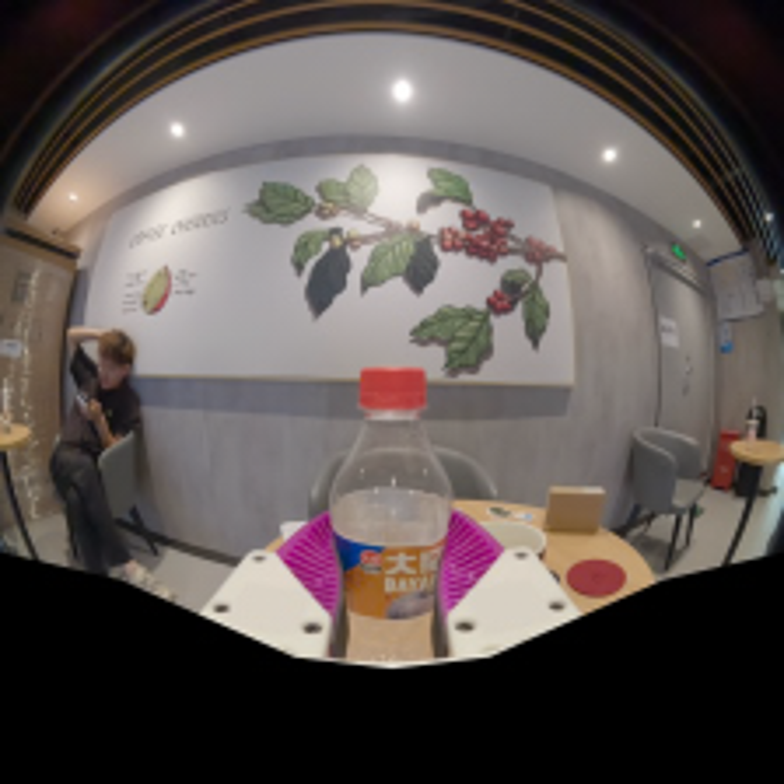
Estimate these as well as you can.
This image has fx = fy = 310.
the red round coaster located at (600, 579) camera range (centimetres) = 26.4
